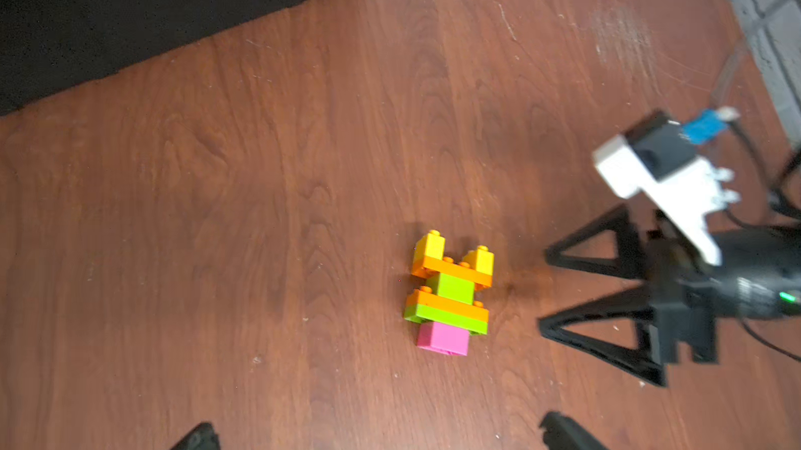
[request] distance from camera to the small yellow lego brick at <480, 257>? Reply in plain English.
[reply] It's 29.8 cm away.
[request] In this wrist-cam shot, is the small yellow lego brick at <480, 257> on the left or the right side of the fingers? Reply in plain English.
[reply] That's right.
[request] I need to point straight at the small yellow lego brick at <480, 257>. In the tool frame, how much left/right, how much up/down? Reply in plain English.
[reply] Move 8.2 cm right and 6.1 cm down.
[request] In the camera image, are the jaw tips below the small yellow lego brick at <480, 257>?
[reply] Yes.
